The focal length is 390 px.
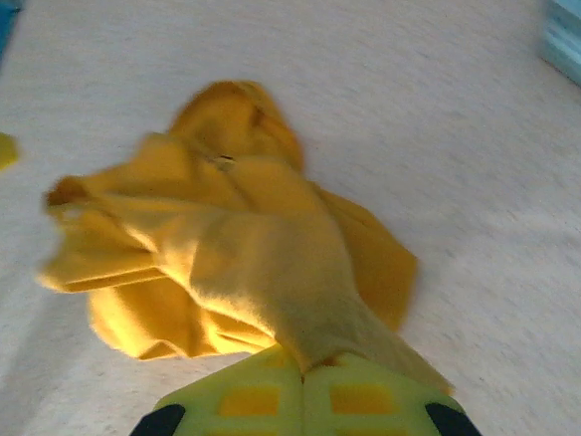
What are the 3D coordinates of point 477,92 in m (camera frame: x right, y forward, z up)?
(0.171, 0.350, 0.115)

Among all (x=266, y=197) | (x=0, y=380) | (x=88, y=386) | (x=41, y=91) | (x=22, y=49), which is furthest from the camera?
(x=22, y=49)

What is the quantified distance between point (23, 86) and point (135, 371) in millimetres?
492

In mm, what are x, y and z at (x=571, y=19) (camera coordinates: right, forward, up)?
(196, 265, 139)

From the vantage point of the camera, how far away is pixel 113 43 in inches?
21.93

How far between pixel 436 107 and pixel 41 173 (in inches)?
20.25

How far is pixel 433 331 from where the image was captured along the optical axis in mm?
313

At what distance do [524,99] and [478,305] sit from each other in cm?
18.4

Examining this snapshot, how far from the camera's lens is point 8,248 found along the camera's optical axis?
1.718 ft

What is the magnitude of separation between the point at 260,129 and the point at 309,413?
0.368 meters

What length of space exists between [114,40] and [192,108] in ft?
0.756

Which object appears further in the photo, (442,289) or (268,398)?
(442,289)

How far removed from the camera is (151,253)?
0.283 metres

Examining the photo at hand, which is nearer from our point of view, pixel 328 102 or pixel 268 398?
pixel 268 398

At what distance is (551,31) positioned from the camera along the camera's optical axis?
296mm

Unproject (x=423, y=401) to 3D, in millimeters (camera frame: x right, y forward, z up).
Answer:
(22, 63, -30)

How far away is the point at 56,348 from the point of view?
0.449 metres

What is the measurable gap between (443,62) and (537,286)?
22.1 cm

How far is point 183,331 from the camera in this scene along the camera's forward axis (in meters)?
0.344

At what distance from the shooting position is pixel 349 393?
0.071m

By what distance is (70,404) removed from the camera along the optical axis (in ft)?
1.383

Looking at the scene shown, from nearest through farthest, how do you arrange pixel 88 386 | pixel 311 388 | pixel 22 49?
pixel 311 388, pixel 88 386, pixel 22 49

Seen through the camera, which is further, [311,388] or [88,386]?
[88,386]
